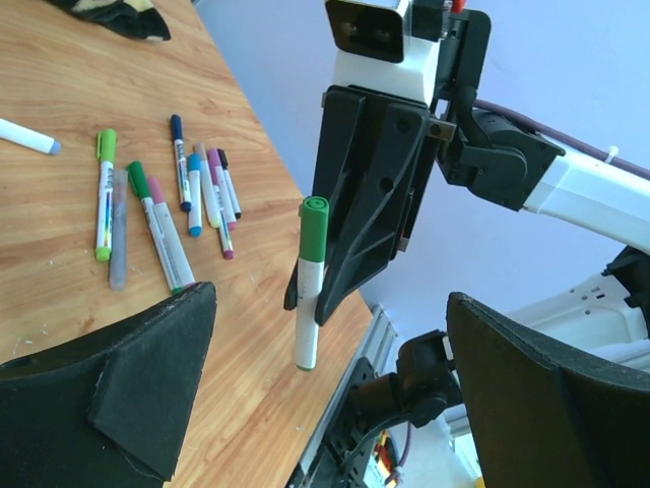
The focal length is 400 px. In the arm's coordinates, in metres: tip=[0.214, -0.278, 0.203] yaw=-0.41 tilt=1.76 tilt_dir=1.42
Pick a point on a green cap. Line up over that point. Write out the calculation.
Green cap: pixel (315, 208)
Going straight down, the gripper lands at: (41, 461)
Offset right in the image ≈ -0.018 m (measured in the arm's xy plane; from this camera angle, the point appears right of the landing spot)
Offset up in the image ≈ 0.039 m
Image right, in the arm's axes = (cos(yaw), sin(yaw)) = (cos(-0.41), sin(-0.41)) = (0.917, -0.399)
Image up, in the arm's axes = (-sin(yaw), cos(yaw)) = (0.399, 0.917)
Move = offset right × image right + offset up × image up = -0.018 × (0.917, -0.399) + 0.039 × (0.399, 0.917) = (-0.001, 0.043) m
Target = tip + move = (0.214, -0.278) + (-0.001, 0.043) = (0.213, -0.235) m
Length of the move = √((-0.001)² + 0.043²) = 0.043 m
Lined up before moving (within 0.02 m)? 0.043 ≥ 0.02, so no
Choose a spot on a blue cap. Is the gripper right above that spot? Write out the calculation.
Blue cap: pixel (195, 160)
Going straight down, the gripper lands at: (41, 461)
Offset right in the image ≈ -0.048 m (measured in the arm's xy plane; from this camera angle, the point appears right of the landing spot)
Offset up in the image ≈ 0.332 m
Image right, in the arm's axes = (cos(yaw), sin(yaw)) = (cos(-0.41), sin(-0.41)) = (0.917, -0.399)
Image up, in the arm's axes = (-sin(yaw), cos(yaw)) = (0.399, 0.917)
Move = offset right × image right + offset up × image up = -0.048 × (0.917, -0.399) + 0.332 × (0.399, 0.917) = (0.088, 0.324) m
Target = tip + move = (0.214, -0.278) + (0.088, 0.324) = (0.302, 0.046) m
Length of the move = √(0.088² + 0.324²) = 0.336 m
Lined up (within 0.02 m)? 0.336 ≥ 0.02, so no
